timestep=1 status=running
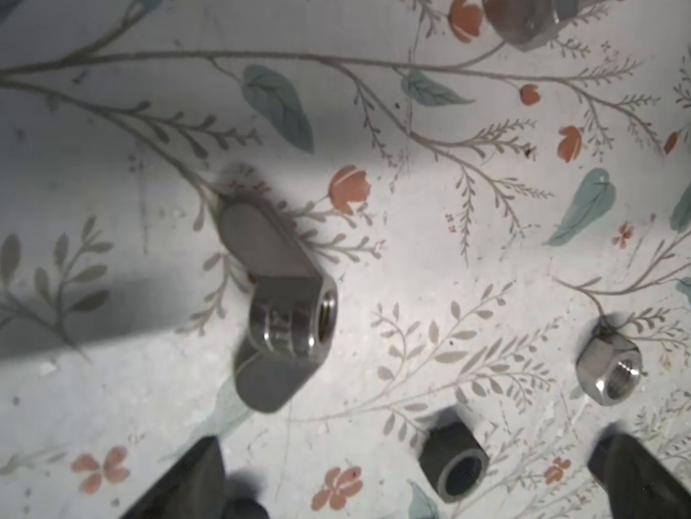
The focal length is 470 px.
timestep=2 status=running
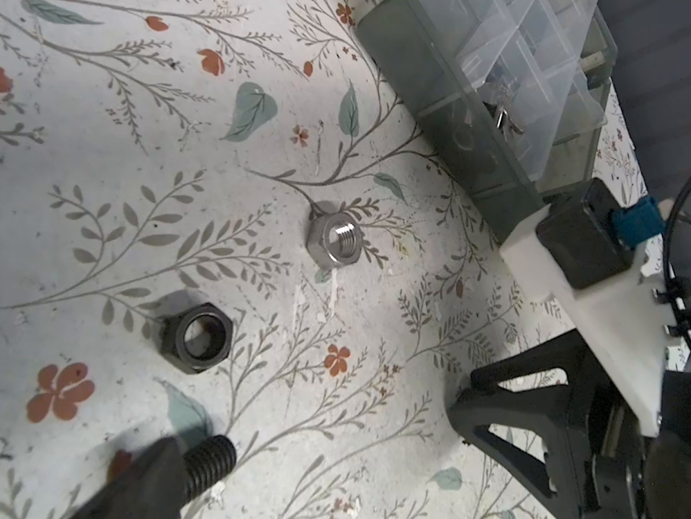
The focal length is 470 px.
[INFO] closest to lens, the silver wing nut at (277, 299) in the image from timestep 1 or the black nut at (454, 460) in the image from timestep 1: the silver wing nut
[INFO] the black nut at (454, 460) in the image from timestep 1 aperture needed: 2.0 centimeters
